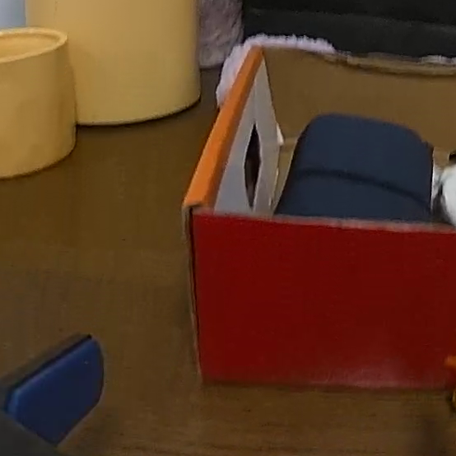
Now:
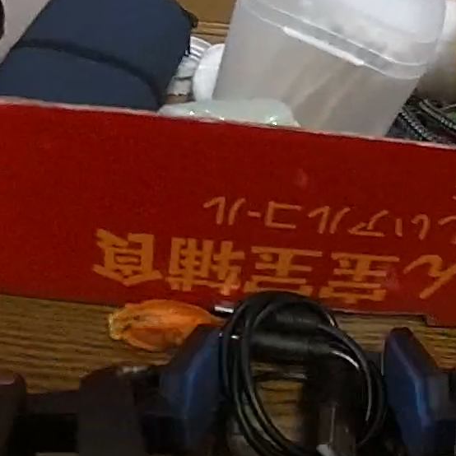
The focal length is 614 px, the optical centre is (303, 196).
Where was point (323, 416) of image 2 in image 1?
out of view
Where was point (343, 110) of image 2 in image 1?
out of view
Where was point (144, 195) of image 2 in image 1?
out of view
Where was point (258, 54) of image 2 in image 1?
out of view
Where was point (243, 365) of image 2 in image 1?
out of view
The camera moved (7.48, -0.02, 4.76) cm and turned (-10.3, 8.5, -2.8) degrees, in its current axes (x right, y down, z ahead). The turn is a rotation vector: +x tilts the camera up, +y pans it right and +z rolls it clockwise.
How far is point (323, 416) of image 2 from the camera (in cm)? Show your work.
Same point in image 1: out of view, so can't triangulate
Depth by eye ≈ 13.7 cm
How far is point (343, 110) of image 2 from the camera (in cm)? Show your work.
Same point in image 1: out of view, so can't triangulate
Depth by eye ≈ 19.1 cm
